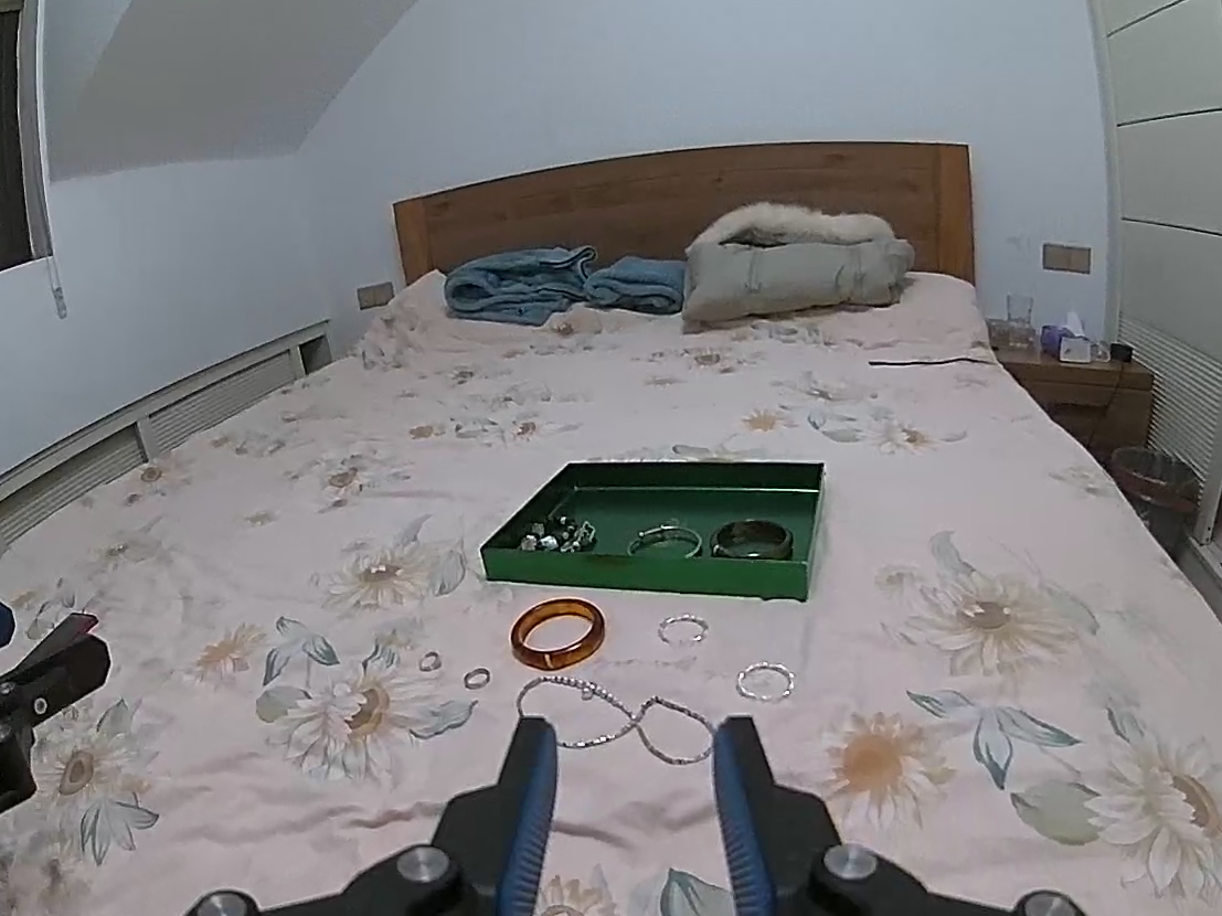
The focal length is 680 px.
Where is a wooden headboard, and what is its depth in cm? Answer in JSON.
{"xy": [654, 203], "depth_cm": 185.1}
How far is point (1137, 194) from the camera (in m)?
1.31
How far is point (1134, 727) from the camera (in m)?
0.34
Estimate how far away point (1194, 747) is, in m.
0.31
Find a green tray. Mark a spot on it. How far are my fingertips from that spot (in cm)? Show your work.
Where the fingertips would meet: pixel (642, 742), depth ≈ 12.9 cm
Green tray: pixel (623, 497), depth ≈ 77.3 cm
Forward = object depth - fingertip depth = 77.3 - 12.9 = 64.4 cm
Right of the fingertips ≈ -1.7 cm
Down from the fingertips ≈ -10.2 cm
Straight-line distance = sqrt(forward^2 + right^2 + down^2) = sqrt(64.4^2 + (-1.7)^2 + (-10.2)^2) = 65.2 cm
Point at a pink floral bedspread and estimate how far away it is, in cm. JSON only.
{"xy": [1021, 706], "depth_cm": 38.7}
